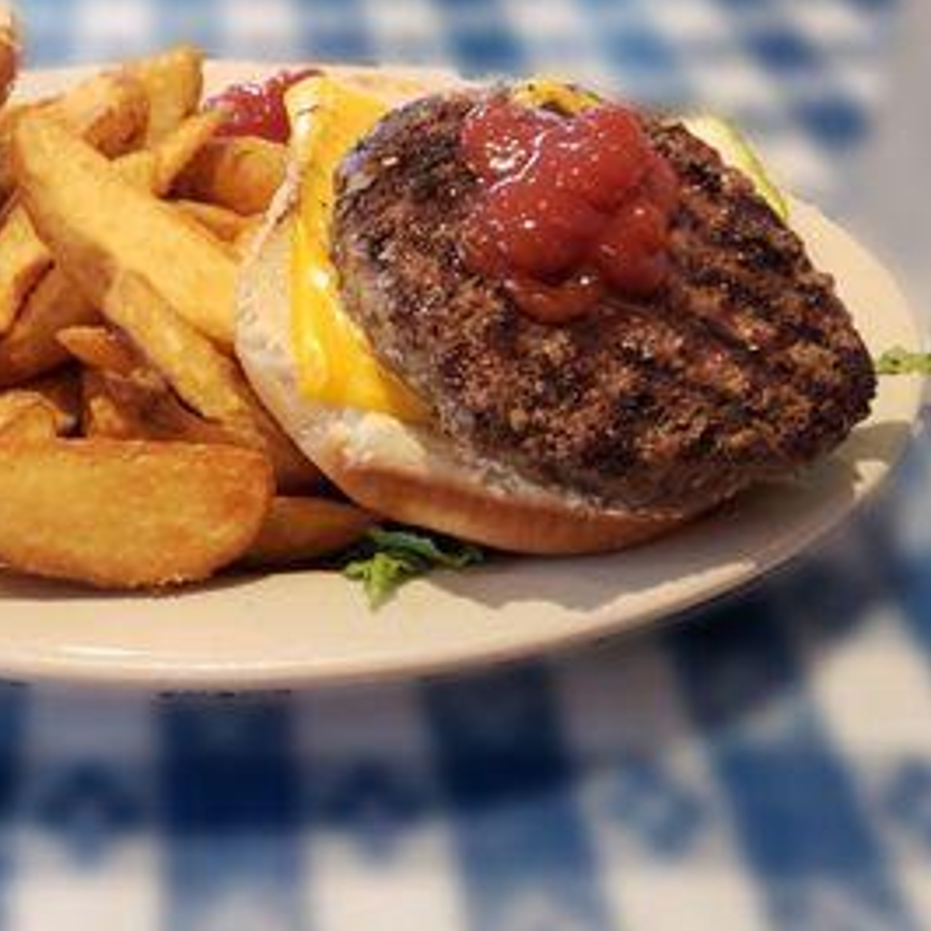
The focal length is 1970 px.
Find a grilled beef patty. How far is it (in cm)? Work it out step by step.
Pixel: (621, 358)
Edge pixels: (334, 239), (859, 414)
Size in pixels = √((859 - 334)² + (414 - 239)²) = 553 px
Real size ≈ 10.8 cm
Distance from the camera = focal length × real size / size in pixels = 1970 × 10.8 / 553 = 38.5 cm
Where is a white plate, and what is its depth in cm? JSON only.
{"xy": [222, 610], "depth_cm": 39.0}
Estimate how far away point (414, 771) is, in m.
0.47
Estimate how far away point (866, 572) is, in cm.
48.2
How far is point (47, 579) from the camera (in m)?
0.40
